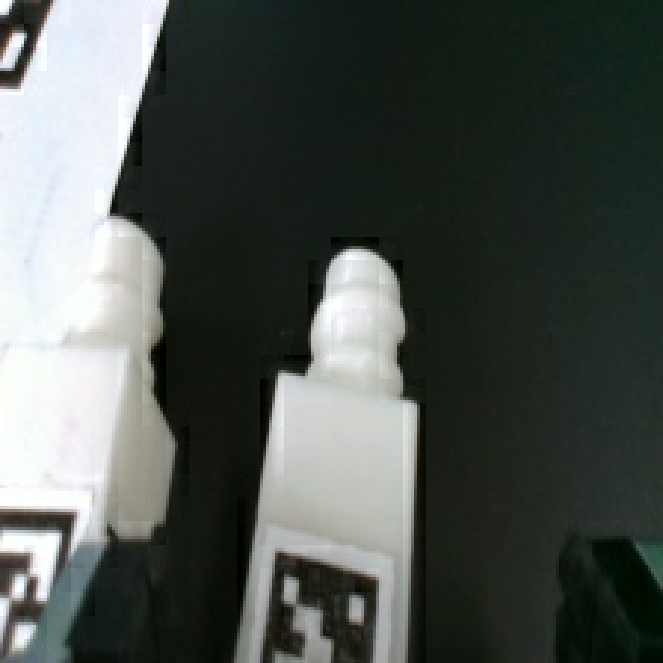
Q: The point at (36, 285) and the point at (469, 631): which of them is farther from the lens?
A: The point at (36, 285)
Q: What's the depth to the point at (643, 176)?
A: Around 15.3 centimeters
Q: what depth is the point at (537, 256) at
A: Around 14.4 centimeters
Q: If you stretched a string from the point at (537, 134) straight to the point at (380, 34), how long would it be?
A: Around 6.1 centimeters
Q: Let me know the depth of the point at (537, 134).
A: Around 16.0 centimeters
Q: depth of the point at (472, 137)
A: Around 16.1 centimeters
Q: What's the depth of the point at (380, 34) in this frame?
A: Around 18.0 centimeters
